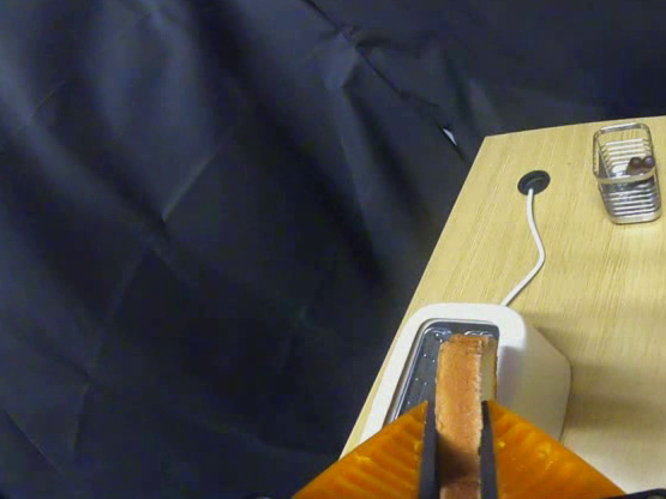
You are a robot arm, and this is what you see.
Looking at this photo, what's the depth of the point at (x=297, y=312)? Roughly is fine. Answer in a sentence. Measured from the camera, the point at (x=297, y=312) is 86 cm away.
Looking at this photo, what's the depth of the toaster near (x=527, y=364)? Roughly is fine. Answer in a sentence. Measured from the camera, the toaster near (x=527, y=364) is 25 cm away.
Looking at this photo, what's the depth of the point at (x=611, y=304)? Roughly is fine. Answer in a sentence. Measured from the camera, the point at (x=611, y=304) is 36 cm away.
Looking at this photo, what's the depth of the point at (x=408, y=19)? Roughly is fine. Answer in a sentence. Measured from the camera, the point at (x=408, y=19) is 72 cm away.
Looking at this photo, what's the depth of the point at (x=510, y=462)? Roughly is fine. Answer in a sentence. Measured from the camera, the point at (x=510, y=462) is 9 cm away.
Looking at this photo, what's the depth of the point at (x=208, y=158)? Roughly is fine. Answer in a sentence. Measured from the camera, the point at (x=208, y=158) is 77 cm away.
